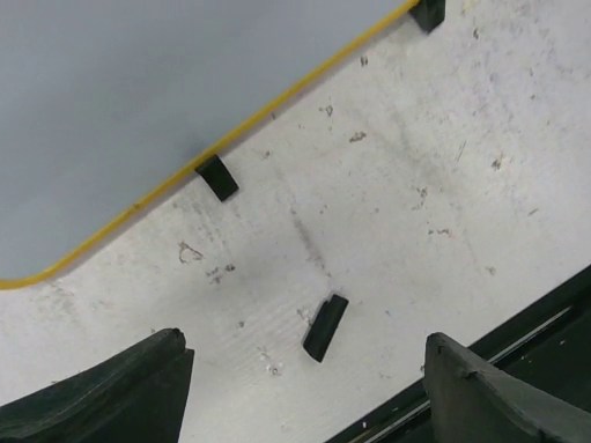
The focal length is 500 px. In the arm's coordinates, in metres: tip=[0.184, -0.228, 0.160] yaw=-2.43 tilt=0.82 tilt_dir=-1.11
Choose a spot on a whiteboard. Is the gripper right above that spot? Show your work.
Whiteboard: pixel (29, 110)
Spot straight below the gripper: (248, 287)
Gap right in the picture ≈ -0.087 m
Gap up in the picture ≈ 0.075 m
Picture right, in the arm's axes = (cos(yaw), sin(yaw)) = (cos(-2.43), sin(-2.43)) = (-0.757, -0.653)
Picture up, in the arm's axes = (-sin(yaw), cos(yaw)) = (0.653, -0.757)
Move = gap right × picture right + gap up × picture up = -0.087 × (-0.757, -0.653) + 0.075 × (0.653, -0.757) = (0.115, 0.000) m
Goal = tip + move = (0.184, -0.228) + (0.115, 0.000) = (0.299, -0.228) m
Distance to move = √(0.115² + 0.000²) = 0.115 m
Lined up (within 0.02 m)? 0.115 ≥ 0.02, so no
